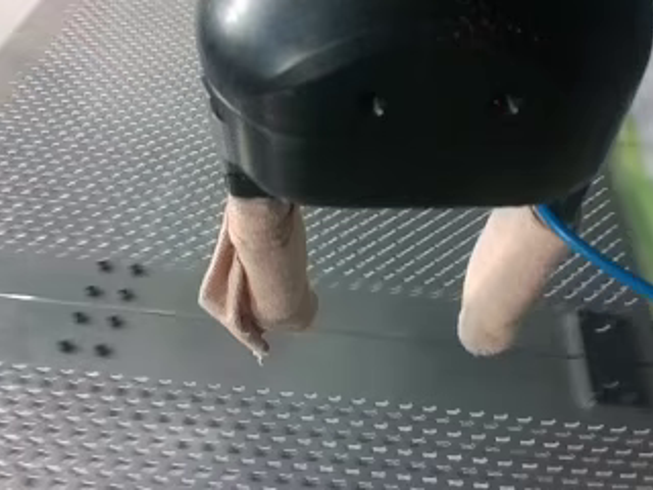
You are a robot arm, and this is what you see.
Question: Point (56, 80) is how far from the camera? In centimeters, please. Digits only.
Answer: 77.4

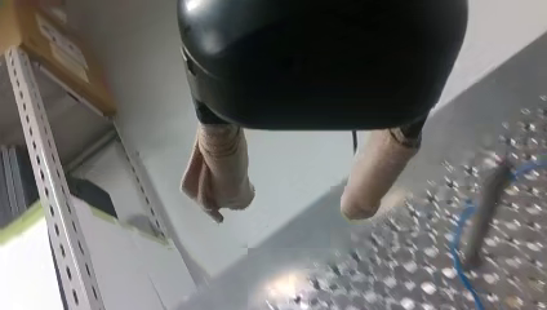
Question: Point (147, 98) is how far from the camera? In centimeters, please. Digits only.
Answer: 148.2

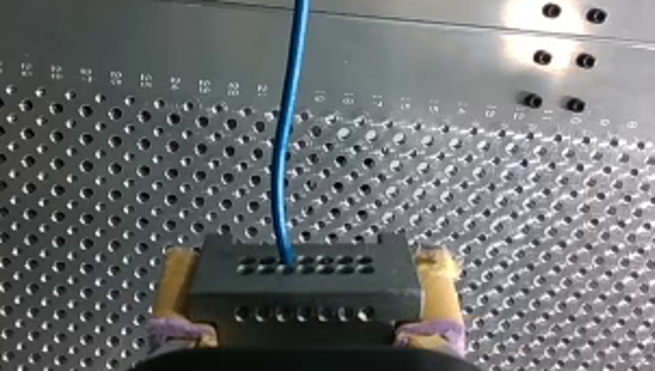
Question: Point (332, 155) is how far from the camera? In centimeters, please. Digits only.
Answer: 44.5

